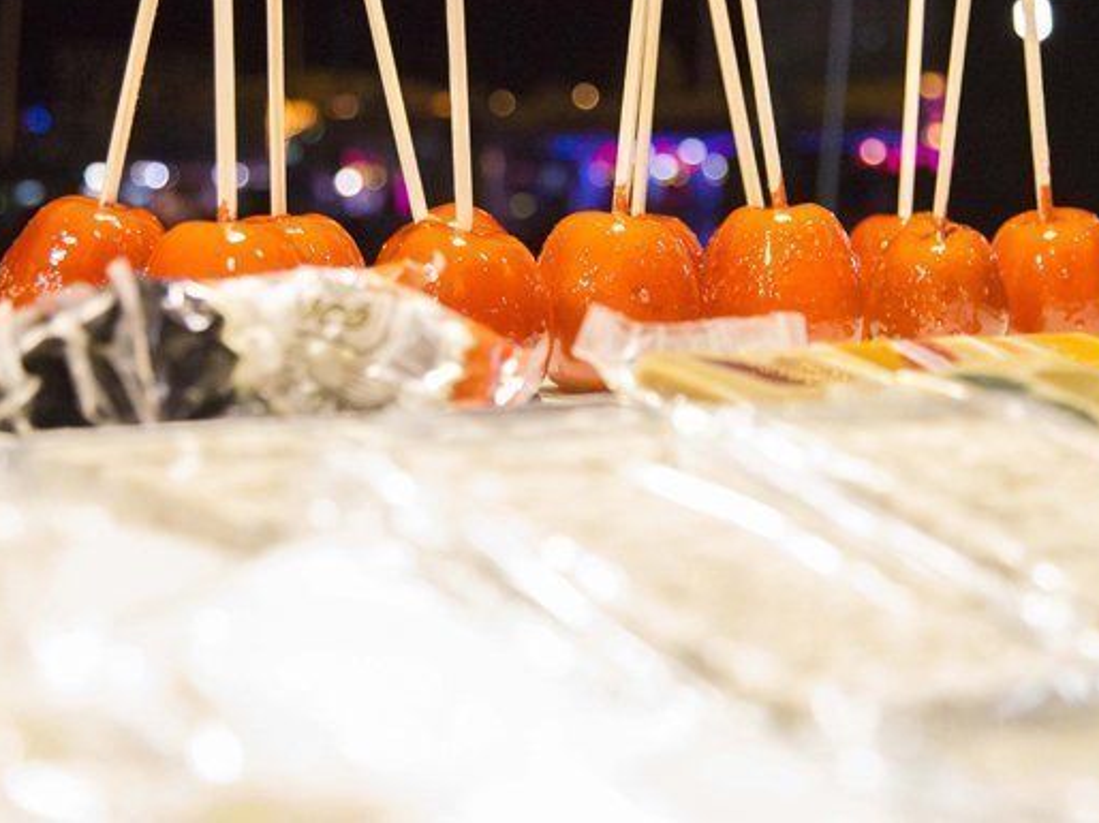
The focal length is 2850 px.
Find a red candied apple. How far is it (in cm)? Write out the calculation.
Location: (616, 278)
Edges: (552, 325), (687, 227)
Size in the image = sqrt((687 - 552)^2 + (325 - 227)^2) = 167 px
Actual size ≈ 7.5 cm
Distance = focal length * actual size / size in the image = 2850 * 7.5 / 167 = 128.0 cm
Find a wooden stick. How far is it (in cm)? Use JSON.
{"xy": [456, 1], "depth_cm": 120.5}
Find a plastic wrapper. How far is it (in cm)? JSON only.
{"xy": [1059, 522], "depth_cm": 79.6}
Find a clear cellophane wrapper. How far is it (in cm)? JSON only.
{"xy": [231, 351], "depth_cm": 93.9}
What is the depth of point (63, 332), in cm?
93.7
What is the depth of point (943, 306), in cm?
133.4
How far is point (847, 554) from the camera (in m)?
0.763
